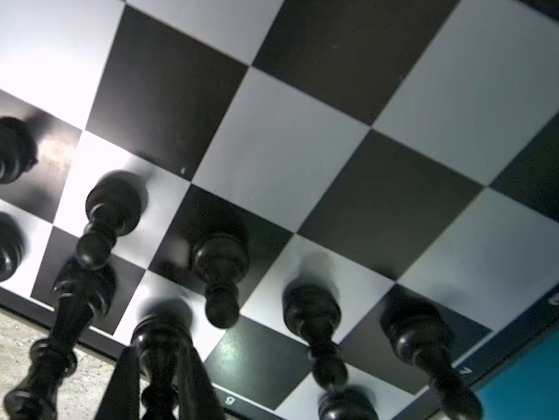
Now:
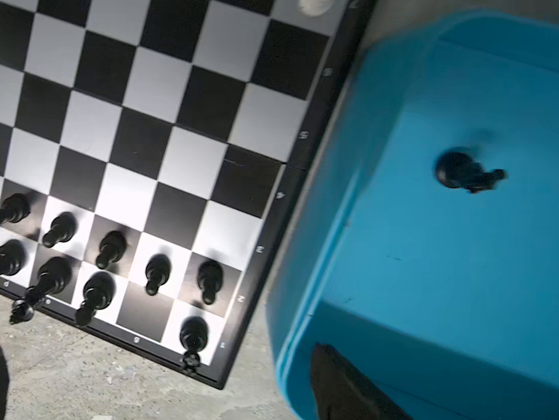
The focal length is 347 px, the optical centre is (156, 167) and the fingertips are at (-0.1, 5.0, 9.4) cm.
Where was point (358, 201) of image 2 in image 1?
out of view
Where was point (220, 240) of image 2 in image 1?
[469, 268]
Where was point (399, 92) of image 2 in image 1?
out of view
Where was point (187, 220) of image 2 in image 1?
[412, 222]
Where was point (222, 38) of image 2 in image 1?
out of view
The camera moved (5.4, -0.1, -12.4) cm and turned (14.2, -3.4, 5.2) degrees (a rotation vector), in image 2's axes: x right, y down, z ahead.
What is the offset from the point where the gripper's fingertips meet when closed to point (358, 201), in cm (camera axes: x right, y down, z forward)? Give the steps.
In image 1: out of view, so can't triangulate
Estimated depth ≈ 14.6 cm
Right of the camera = (x - centre x) · depth / focal length = (358 - 156) · 14.6 / 347 = 8.5 cm
Down from the camera = (y - centre y) · depth / focal length = (201 - 167) · 14.6 / 347 = 1.4 cm
Offset = (right, down, depth) - fingertips = (8.5, 1.4, 14.6) - (-0.1, 5.0, 9.4) = (8.6, -3.6, 5.2) cm
Between the fingers? no
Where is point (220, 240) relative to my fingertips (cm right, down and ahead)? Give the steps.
In image 1: (469, 268)
Lens distortion: small
With the camera's turn undone = (469, 268) rotated by (-14.2, 3.4, -5.2) degrees = (559, 344)
Shift in x = 559 - 220 = 339 px
Pixels from centre = 559 - 156 = 403 px
Depth = (focal length · move right - pixels from centre · move ahead) / shift = (347 · 5.4 - 403 · (-12.4)) / 339 = (1873.8 - (-4997.2)) / 339 = 6871 / 339 = 20.3 cm
Right of the camera ≈ 3.7 cm
Down from the camera ≈ 4.0 cm
Offset = (right, down, depth) - fingertips = (3.7, 4.0, 20.3) - (-0.1, 5.0, 9.4) = (3.8, -1.0, 10.9) cm
Between the fingers? no
